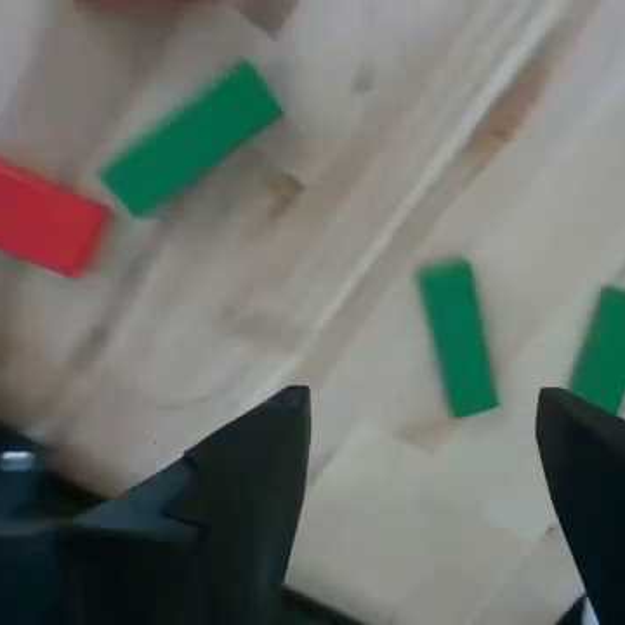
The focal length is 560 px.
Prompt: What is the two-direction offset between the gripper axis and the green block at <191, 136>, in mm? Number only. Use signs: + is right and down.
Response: -86, -47

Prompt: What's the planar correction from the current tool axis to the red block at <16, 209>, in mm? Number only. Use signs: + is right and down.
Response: -156, -20

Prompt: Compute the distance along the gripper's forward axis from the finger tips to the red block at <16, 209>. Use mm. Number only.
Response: 125

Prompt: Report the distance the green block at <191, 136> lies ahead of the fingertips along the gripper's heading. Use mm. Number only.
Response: 136

